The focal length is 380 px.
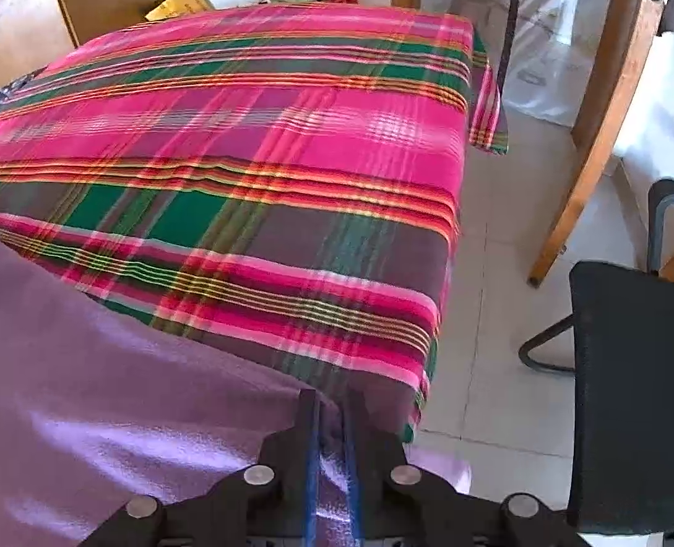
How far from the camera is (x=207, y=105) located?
269 mm

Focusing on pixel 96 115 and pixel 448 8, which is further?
pixel 448 8

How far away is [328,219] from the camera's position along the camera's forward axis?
0.595ft

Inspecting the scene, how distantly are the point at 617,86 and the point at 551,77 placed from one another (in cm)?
111.7

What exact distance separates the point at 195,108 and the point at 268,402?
248mm

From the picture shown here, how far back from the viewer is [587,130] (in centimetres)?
123.6

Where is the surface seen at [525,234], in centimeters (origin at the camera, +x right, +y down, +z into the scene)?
(60.2, -13.1, 110.5)

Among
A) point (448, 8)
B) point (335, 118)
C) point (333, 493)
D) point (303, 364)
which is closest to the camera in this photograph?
point (333, 493)

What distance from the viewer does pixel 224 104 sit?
0.877 feet

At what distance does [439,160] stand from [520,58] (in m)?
1.630

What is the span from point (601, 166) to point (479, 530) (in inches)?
32.16

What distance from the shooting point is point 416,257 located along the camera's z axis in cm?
16.6

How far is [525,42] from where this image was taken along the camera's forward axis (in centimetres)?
127.0

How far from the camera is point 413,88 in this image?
0.261 metres

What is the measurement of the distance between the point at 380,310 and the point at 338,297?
0.018 metres

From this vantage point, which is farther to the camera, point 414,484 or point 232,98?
point 232,98

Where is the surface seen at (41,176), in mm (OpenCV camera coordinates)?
(-252, -89, 245)

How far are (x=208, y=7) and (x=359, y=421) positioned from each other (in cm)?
168.9

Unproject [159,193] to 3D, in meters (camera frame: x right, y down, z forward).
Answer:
(-0.106, -0.049, 0.206)

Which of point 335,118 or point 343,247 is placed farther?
point 335,118

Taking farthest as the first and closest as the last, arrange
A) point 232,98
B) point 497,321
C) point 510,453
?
point 497,321 → point 510,453 → point 232,98

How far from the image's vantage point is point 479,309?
958 millimetres

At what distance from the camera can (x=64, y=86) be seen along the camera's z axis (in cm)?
39.4
